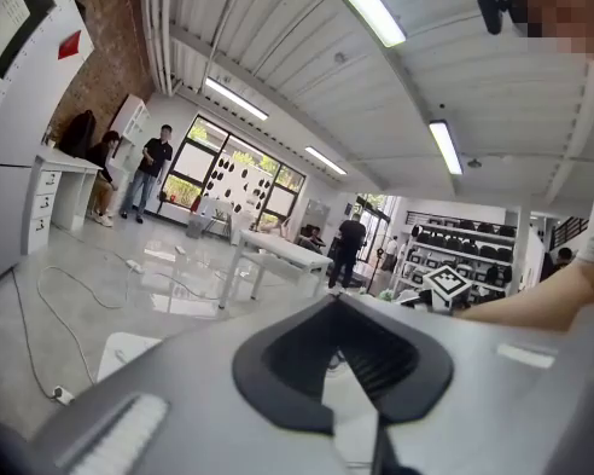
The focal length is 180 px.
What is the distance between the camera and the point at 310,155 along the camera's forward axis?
4.53m

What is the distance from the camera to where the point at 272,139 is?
14.805 feet

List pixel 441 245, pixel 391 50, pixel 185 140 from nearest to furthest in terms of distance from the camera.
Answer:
pixel 391 50 → pixel 441 245 → pixel 185 140

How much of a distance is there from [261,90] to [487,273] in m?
4.92

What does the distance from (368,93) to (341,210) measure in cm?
350.9

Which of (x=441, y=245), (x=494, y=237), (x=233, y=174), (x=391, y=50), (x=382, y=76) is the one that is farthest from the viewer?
(x=233, y=174)

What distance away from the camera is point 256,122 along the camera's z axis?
13.002 feet

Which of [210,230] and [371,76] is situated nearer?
[371,76]

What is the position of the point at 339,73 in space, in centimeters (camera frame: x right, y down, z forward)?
(46.1, -201.8, 165.9)

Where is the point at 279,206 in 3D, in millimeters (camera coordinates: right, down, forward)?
(-527, -915, 5339)

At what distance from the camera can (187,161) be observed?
4021 millimetres

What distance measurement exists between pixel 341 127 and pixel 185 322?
3.48 meters

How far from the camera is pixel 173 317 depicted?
128.4 centimetres

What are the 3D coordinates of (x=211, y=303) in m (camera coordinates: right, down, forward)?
(-0.836, 0.657, 1.737)

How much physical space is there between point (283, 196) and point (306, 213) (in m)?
0.94

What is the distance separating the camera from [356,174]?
4.24 metres

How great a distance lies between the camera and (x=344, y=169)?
13.332 feet

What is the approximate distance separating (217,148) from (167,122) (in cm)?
138.3

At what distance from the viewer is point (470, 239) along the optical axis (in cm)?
271.0

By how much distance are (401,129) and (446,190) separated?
2.11 meters

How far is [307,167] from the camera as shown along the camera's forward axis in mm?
4999

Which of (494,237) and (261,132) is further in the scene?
(261,132)

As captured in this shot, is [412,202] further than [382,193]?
Yes
